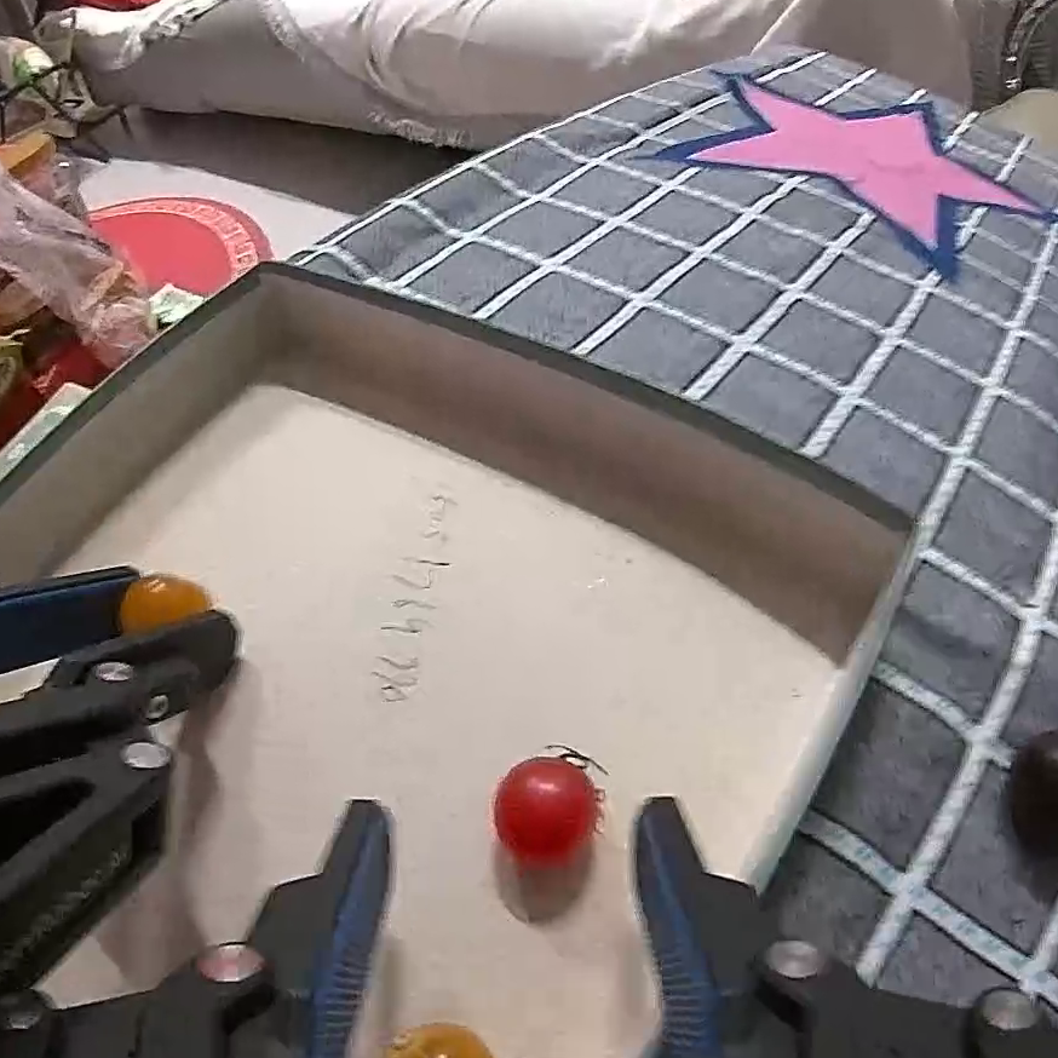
With an aperture of 4 cm, is the gripper too narrow for the red tomato near (542, 804)? True or false?

false

To end up at the red tomato near (542, 804), should the small orange fruit near (160, 597) be nudged left or right?

right

Take the small orange fruit near (160, 597) as the reference point: in the frame, is the red tomato near (542, 804) up or down from it?

down

